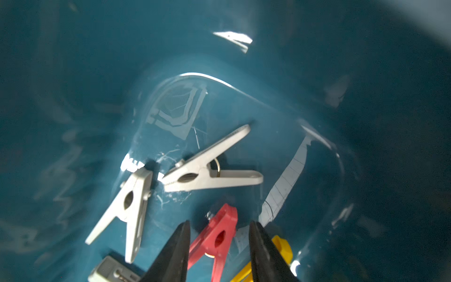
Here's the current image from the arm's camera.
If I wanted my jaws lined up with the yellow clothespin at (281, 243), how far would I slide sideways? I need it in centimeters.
right by 3.7 cm
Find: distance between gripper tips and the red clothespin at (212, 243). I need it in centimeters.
0.8 cm
